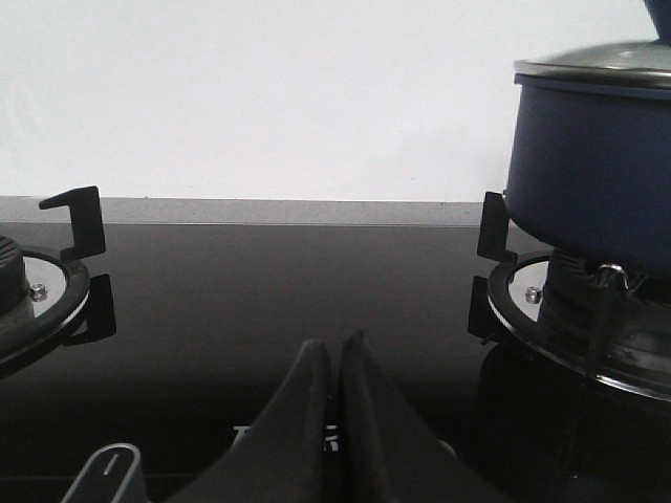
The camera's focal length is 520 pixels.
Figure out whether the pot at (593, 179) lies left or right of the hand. right
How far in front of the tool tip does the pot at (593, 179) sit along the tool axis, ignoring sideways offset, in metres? 0.144
